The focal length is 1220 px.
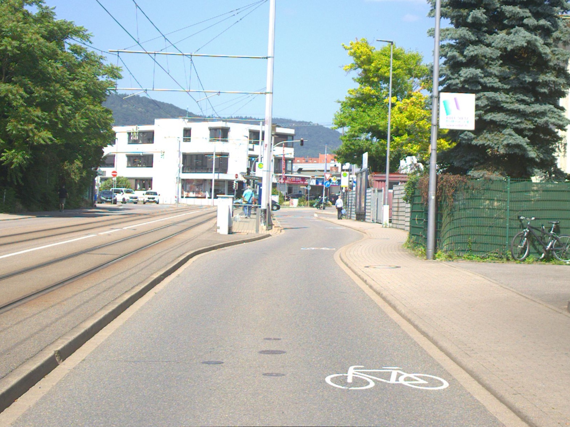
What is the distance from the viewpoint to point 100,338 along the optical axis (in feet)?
41.5

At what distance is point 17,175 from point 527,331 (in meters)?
62.8

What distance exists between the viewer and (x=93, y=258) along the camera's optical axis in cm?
2477

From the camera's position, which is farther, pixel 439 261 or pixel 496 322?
pixel 439 261

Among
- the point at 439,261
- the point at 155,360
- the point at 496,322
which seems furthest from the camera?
the point at 439,261

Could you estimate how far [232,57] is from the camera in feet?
173

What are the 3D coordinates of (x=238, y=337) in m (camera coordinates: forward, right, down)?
(13.00, -0.50, 1.32)

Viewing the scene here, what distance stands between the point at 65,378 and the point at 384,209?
62.9 metres

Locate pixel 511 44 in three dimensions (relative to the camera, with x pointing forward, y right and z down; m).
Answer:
(34.46, 6.39, -4.74)

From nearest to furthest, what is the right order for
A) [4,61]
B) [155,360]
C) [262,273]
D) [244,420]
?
1. [244,420]
2. [155,360]
3. [262,273]
4. [4,61]

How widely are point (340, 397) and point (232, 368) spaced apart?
1.66 m

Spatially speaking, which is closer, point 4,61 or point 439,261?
point 439,261

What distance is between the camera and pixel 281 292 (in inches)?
748

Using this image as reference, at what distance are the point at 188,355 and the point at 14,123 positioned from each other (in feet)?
175

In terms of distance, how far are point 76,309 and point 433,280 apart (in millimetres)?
8304

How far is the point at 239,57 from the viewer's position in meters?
52.8

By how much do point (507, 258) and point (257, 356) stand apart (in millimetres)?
16581

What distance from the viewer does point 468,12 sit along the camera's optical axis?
35.0 metres

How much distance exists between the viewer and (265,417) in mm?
8378

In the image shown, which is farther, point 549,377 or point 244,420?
point 549,377

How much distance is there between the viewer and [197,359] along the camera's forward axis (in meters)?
11.2

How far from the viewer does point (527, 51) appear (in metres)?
34.5

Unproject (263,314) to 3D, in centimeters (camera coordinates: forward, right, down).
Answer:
(1555, -27, 128)
